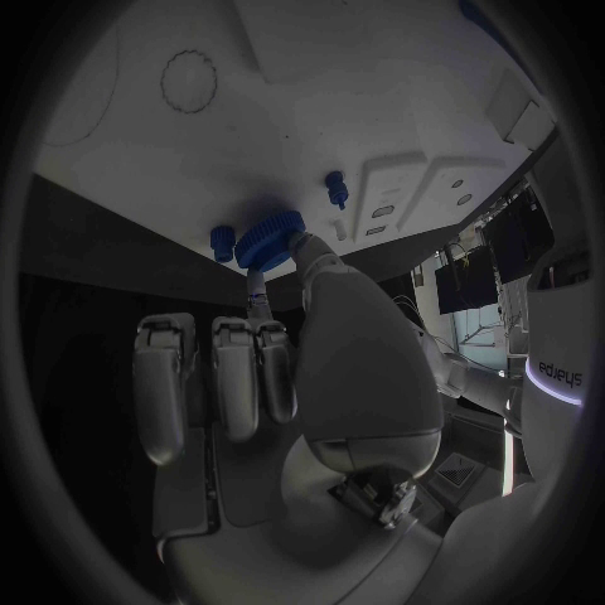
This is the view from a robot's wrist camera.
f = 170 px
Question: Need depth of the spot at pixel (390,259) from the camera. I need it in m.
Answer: 0.359m

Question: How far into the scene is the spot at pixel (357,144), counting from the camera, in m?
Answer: 0.083m

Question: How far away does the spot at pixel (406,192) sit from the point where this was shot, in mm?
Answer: 120mm

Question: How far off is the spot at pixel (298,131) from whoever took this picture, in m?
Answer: 0.071m

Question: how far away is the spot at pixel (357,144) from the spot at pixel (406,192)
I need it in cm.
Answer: 7.0cm

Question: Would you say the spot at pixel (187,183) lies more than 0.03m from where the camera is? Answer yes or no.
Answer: yes

